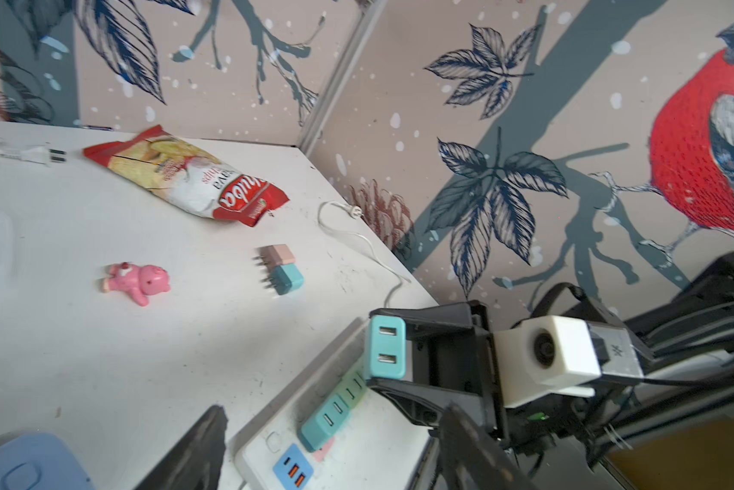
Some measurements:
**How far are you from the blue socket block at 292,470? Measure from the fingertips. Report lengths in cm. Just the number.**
25.8

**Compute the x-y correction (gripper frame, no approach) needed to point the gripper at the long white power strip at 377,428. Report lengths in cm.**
right by 6.8; down by 30.4

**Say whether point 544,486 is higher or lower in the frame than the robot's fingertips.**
lower

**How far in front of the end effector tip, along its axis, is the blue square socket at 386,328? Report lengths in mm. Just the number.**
102

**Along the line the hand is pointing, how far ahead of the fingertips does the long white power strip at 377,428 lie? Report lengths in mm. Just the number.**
198

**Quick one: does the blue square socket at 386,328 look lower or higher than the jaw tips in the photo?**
higher

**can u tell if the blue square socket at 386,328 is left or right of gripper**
right

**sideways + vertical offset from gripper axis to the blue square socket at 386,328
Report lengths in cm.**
right by 4.2; down by 5.2

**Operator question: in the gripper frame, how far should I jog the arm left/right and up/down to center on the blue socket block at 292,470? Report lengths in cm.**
left by 3.8; down by 23.0

